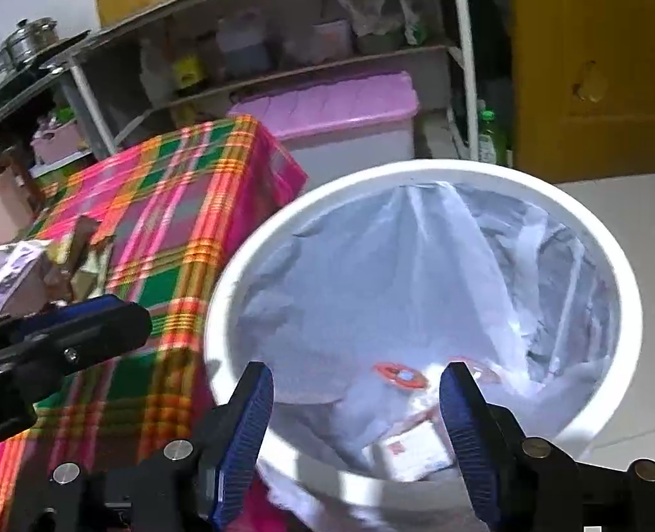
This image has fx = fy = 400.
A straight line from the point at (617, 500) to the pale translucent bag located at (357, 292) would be 0.264 meters long.
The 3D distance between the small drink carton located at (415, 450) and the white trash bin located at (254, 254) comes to 0.163 meters.
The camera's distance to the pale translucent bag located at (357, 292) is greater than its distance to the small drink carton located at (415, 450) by 0.091 meters.
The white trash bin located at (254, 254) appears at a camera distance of 0.259 meters.
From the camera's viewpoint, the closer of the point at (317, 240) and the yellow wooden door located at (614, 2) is the point at (317, 240).
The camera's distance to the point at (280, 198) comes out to 0.471 meters.
